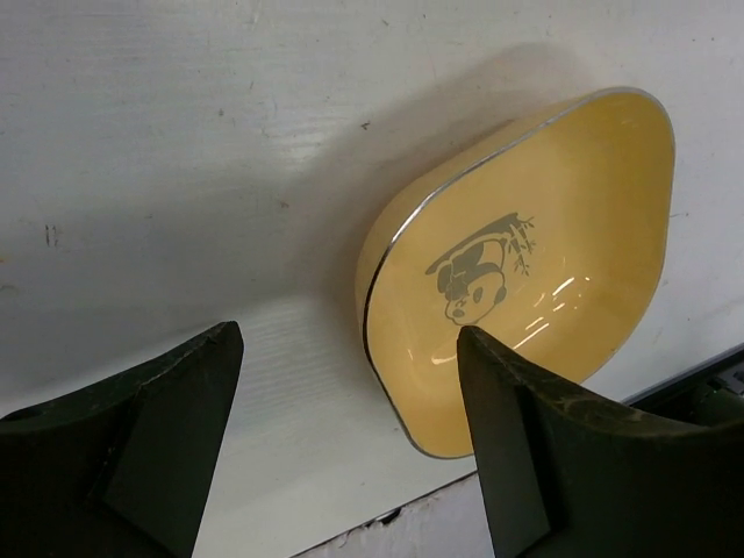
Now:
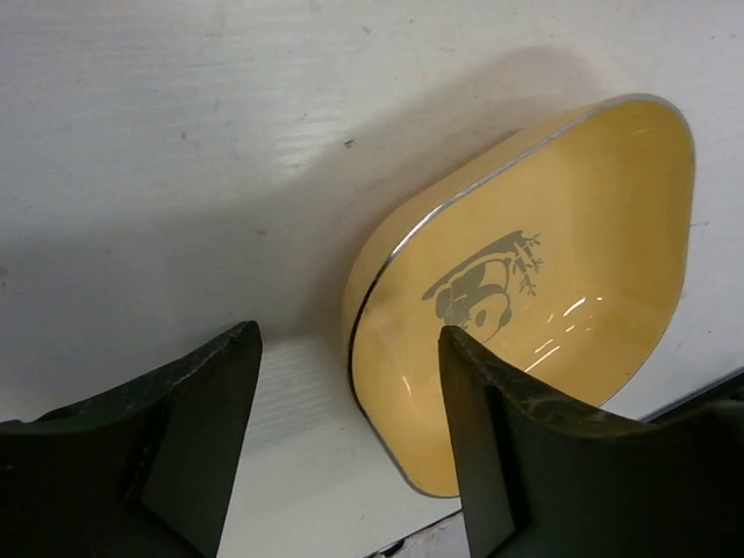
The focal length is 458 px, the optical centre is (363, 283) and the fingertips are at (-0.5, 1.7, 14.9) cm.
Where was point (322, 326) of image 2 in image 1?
[336, 295]
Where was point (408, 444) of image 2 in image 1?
[410, 410]
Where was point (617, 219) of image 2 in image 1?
[604, 204]
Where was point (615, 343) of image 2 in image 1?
[600, 321]
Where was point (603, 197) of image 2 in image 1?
[592, 183]
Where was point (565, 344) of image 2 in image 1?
[554, 322]
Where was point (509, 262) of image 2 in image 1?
[505, 242]
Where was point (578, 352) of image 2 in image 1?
[566, 330]
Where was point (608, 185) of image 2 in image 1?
[596, 172]
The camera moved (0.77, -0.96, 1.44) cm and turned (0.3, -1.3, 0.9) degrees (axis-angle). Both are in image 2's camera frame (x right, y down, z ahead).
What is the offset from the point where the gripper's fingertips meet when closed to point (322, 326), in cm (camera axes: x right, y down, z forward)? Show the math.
Match in image 1: (336, 295)
Lens distortion: small
Corrected for the turn = (336, 295) rotated by (-0.3, 1.3, -0.9) degrees = (347, 298)
Shift in y = 298 - 326 = -28 px
Pixels from centre = 298 - 283 = 15 px
Depth = (focal length × move down - pixels from centre × move ahead) / shift = (458 × (-0.96) - 15 × 1.44) / (-28) = (-439.68 - 21.6) / (-28) = -461.28 / (-28) = 16.5 cm
Right of the camera = (x - centre x) × depth / focal length = (322 - 363) × 16.5 / 458 = -1.5 cm
Down from the camera = (y - centre y) × depth / focal length = (326 - 283) × 16.5 / 458 = 1.5 cm
From the fingertips = (right, down, depth) - fingertips = (-1.5, 1.5, 16.5) - (-0.5, 1.7, 14.9) = (-1.0, -0.2, 1.6) cm
Between the fingers? maybe
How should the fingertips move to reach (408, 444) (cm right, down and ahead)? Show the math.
Match in image 1: (410, 410)
Lens distortion: small
Corrected for the turn = (410, 410) rotated by (-0.3, 1.3, -0.9) degrees = (423, 412)
Shift in y = 412 - 444 = -32 px
Pixels from centre = 412 - 283 = 129 px
Depth = (focal length × move down - pixels from centre × move ahead) / shift = (458 × (-0.96) - 129 × 1.44) / (-32) = (-439.68 - 185.76) / (-32) = -625.44 / (-32) = 19.5 cm
Right of the camera = (x - centre x) × depth / focal length = (408 - 363) × 19.5 / 458 = 1.9 cm
Down from the camera = (y - centre y) × depth / focal length = (444 - 283) × 19.5 / 458 = 6.9 cm
From the fingertips = (right, down, depth) - fingertips = (1.9, 6.9, 19.5) - (-0.5, 1.7, 14.9) = (2.4, 5.2, 4.6) cm
Between the fingers? no
